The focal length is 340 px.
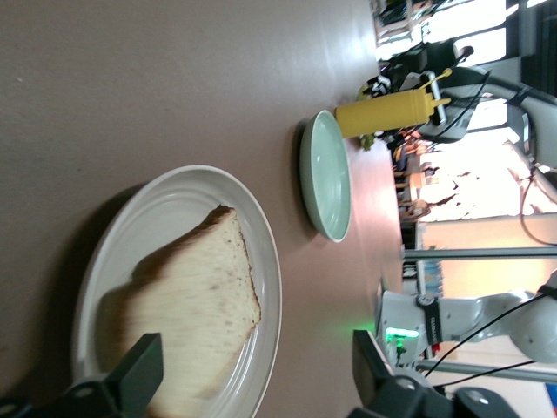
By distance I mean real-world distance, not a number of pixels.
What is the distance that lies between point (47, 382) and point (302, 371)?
1.060 ft

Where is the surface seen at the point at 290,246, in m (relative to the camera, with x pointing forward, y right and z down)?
(0.421, 0.011, 0.041)

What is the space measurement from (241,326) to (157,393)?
8.6 cm

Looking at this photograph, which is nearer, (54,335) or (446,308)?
(54,335)

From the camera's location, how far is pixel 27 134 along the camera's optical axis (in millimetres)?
159

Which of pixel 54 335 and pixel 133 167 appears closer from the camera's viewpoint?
pixel 54 335

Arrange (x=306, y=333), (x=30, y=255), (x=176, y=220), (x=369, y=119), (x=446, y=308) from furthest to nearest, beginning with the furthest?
(x=446, y=308)
(x=369, y=119)
(x=306, y=333)
(x=176, y=220)
(x=30, y=255)

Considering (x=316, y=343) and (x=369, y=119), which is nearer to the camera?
(x=316, y=343)

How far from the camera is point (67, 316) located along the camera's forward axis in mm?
168

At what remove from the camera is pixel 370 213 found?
36.96 inches

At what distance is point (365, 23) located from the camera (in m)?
1.18

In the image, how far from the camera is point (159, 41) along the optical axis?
244 millimetres

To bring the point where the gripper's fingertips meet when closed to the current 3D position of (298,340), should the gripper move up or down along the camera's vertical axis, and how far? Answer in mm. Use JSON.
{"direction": "down", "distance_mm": 98}

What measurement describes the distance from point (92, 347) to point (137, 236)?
6.4 cm

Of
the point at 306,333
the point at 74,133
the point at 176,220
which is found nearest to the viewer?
the point at 74,133

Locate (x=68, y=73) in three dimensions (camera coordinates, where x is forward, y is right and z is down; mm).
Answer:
(179, -114, -75)

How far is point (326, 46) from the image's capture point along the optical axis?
0.67 metres

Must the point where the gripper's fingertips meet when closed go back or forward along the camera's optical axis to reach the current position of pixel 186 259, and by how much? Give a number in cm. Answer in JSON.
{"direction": "forward", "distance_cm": 6.1}

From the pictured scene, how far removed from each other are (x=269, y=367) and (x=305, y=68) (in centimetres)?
44.1

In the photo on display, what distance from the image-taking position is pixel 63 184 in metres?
0.17

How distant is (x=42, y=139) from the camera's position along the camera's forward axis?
0.16 metres

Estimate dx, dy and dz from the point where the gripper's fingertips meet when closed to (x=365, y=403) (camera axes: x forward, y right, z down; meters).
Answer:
(-0.048, 0.040, 0.004)

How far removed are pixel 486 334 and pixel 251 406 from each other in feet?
2.55

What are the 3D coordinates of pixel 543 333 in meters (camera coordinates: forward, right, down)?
(0.725, 0.569, 0.261)

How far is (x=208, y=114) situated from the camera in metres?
0.29

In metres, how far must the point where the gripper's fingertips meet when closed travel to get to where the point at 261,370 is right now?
0.15

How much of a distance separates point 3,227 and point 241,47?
0.942 ft
